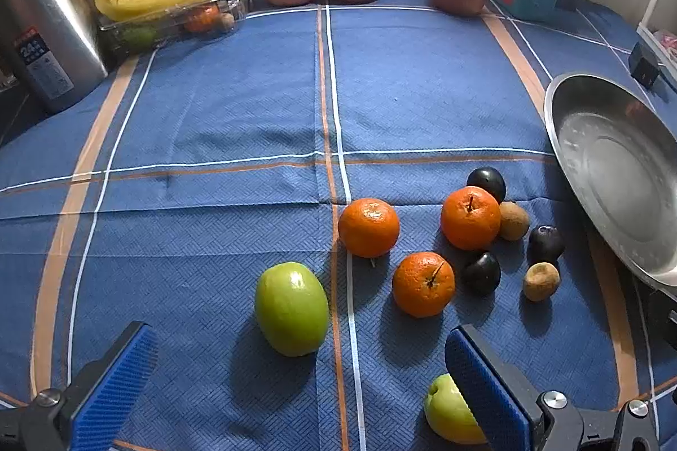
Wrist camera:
[request] Moving the green apple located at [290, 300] horizontally to reach the silver jug: right or left?
[reply] Left
[request] Would a 0.6 inches gap between the fingers be wide enough for the green apple? Reply YES or NO.
[reply] NO
[request] Which direction in the image, down or up, should the green apple be moved toward the silver jug?
[reply] Up
